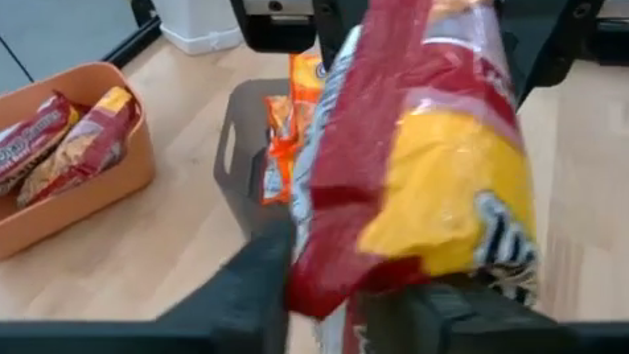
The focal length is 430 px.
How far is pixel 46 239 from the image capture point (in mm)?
382

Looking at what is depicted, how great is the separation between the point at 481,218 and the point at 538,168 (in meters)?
0.388

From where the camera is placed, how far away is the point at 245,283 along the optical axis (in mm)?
69

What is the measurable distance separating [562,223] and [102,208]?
418 millimetres

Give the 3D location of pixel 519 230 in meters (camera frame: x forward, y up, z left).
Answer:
(0.081, -0.010, -0.037)

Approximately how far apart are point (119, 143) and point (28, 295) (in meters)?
0.149

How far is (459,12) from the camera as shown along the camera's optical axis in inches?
3.86

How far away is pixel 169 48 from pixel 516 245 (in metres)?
0.605

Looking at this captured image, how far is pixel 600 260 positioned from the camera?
35.2 centimetres

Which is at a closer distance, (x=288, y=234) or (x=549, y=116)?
(x=288, y=234)

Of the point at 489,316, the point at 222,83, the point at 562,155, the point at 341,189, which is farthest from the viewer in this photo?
the point at 222,83

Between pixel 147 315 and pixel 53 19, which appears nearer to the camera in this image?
pixel 147 315

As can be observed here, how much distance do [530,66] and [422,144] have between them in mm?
75

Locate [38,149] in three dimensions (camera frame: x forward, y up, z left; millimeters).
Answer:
(360, 24, 244)

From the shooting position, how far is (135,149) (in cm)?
37.6

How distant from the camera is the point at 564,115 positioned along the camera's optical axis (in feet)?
1.534

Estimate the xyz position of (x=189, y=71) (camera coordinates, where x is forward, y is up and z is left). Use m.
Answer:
(0.553, 0.139, 0.166)

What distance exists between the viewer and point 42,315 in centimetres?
33.4

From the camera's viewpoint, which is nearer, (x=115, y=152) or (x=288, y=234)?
(x=288, y=234)

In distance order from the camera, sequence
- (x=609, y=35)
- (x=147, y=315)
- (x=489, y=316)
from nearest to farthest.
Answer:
(x=489, y=316) < (x=609, y=35) < (x=147, y=315)

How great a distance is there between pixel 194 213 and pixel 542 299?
0.971ft

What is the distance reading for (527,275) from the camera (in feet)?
0.270

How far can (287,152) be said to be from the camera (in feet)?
1.069
